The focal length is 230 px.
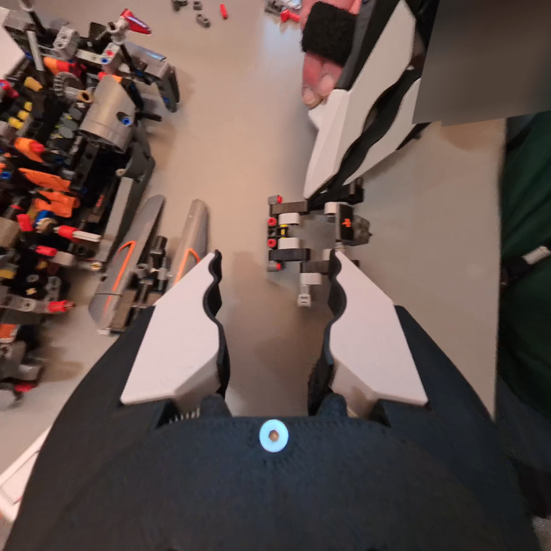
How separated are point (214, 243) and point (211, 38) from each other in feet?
0.725

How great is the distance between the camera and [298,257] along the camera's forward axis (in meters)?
0.157

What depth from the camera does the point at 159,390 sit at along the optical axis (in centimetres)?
6.1

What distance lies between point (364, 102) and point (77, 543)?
0.192m

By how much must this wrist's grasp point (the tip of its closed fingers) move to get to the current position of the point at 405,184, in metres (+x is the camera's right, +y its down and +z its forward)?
(0.123, -0.070, 0.067)

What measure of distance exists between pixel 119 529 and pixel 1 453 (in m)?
0.182

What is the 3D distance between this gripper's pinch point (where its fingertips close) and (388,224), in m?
0.118

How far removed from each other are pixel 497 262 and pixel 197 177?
0.278 metres

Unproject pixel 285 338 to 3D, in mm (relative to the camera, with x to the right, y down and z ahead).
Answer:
(8, 47, 173)

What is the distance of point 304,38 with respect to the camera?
142 millimetres

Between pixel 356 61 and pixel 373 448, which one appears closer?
pixel 373 448

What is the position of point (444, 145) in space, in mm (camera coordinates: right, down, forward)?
(172, -133, 235)

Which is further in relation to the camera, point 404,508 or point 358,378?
point 358,378

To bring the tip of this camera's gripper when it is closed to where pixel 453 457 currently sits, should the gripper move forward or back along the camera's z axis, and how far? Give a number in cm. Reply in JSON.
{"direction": "back", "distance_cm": 10.3}

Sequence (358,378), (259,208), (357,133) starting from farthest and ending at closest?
(259,208) → (357,133) → (358,378)

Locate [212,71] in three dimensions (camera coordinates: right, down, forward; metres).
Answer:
(-0.061, -0.198, 0.224)

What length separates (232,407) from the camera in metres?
0.158

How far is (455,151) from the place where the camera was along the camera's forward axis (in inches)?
9.25

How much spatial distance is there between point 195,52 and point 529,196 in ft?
1.103

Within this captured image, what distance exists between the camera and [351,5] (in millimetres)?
131

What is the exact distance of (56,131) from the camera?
0.159m

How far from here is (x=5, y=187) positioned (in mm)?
132

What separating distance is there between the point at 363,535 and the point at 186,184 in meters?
0.215

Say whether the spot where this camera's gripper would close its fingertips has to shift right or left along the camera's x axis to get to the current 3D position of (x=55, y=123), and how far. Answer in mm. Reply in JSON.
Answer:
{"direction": "left", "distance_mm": 154}

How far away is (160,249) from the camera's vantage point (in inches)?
6.35

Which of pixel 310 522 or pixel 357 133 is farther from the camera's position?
pixel 357 133

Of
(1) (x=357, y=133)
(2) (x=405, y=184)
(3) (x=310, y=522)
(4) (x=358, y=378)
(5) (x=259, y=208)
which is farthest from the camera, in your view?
(2) (x=405, y=184)
